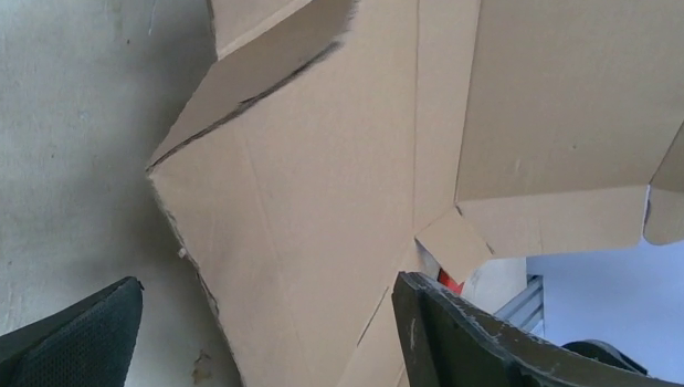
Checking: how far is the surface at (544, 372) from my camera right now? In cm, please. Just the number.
7.7

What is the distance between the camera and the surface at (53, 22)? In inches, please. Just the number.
7.1

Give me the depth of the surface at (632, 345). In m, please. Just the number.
0.732

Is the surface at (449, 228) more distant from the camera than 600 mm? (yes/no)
No.

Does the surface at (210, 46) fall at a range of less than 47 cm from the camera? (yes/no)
Yes.

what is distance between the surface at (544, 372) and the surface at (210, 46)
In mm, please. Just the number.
224

